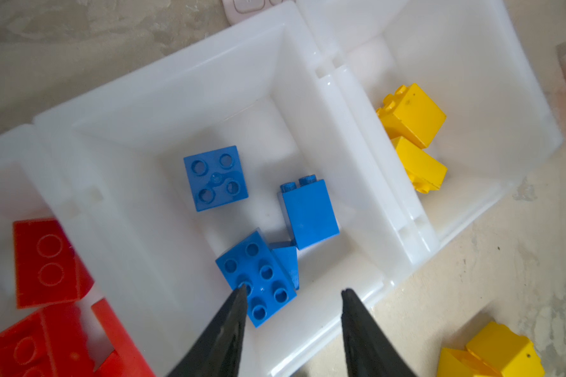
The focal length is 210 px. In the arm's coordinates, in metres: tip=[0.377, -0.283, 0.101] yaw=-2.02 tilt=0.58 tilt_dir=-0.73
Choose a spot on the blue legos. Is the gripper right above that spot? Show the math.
Blue legos: pixel (215, 178)
Where the gripper would land: (281, 269)
Offset right in the image ≈ -0.041 m
Offset up in the image ≈ 0.055 m
Image right, in the arm's axes = (cos(yaw), sin(yaw)) = (cos(-2.02), sin(-2.02)) = (-0.434, -0.901)
Image up, in the arm's axes = (-sin(yaw), cos(yaw)) = (0.901, -0.434)
Move = offset right × image right + offset up × image up = -0.041 × (-0.434, -0.901) + 0.055 × (0.901, -0.434) = (0.067, 0.013) m
Goal = tip + move = (0.377, -0.283) + (0.067, 0.013) = (0.444, -0.270) m
Length of the move = √(0.067² + 0.013²) = 0.068 m
Lined up (within 0.02 m)? 0.068 ≥ 0.02, so no
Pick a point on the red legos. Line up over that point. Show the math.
Red legos: pixel (46, 262)
Where the gripper would land: (281, 269)
Offset right in the image ≈ -0.139 m
Offset up in the image ≈ 0.008 m
Image right, in the arm's axes = (cos(yaw), sin(yaw)) = (cos(-2.02), sin(-2.02)) = (-0.434, -0.901)
Image up, in the arm's axes = (-sin(yaw), cos(yaw)) = (0.901, -0.434)
Move = offset right × image right + offset up × image up = -0.139 × (-0.434, -0.901) + 0.008 × (0.901, -0.434) = (0.068, 0.122) m
Goal = tip + move = (0.377, -0.283) + (0.068, 0.122) = (0.445, -0.161) m
Length of the move = √(0.068² + 0.122²) = 0.140 m
Already lined up (within 0.02 m)? 0.140 ≥ 0.02, so no
